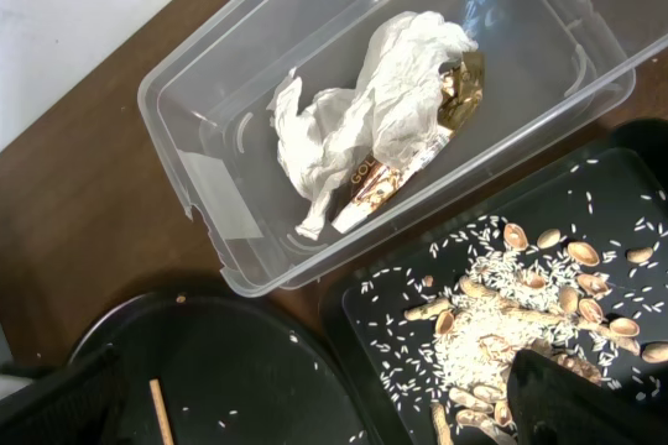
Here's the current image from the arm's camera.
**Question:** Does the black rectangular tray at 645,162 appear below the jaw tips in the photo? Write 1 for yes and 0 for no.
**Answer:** 0.

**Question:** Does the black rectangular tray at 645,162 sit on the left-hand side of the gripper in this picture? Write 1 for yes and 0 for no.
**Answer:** 0

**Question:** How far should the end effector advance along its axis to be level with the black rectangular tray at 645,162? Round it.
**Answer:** 20 centimetres.

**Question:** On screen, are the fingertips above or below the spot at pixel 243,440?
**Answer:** Above.

